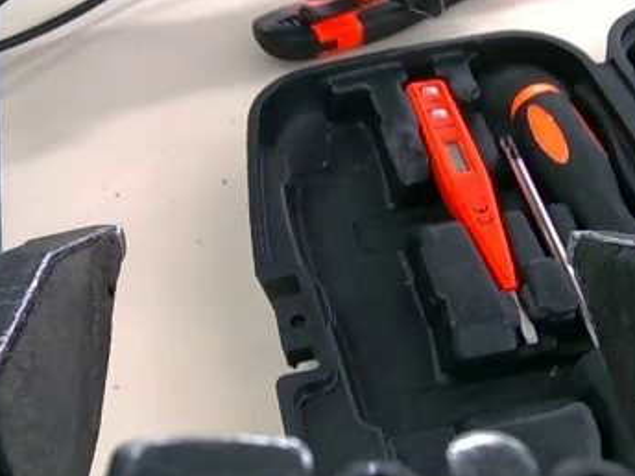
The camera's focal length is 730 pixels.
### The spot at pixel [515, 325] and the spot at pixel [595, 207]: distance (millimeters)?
55

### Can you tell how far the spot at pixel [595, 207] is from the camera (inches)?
9.8

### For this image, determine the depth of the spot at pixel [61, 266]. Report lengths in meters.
0.077

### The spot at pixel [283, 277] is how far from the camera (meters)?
0.234

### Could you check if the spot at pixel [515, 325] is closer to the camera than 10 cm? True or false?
False

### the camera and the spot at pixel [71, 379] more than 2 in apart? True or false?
True

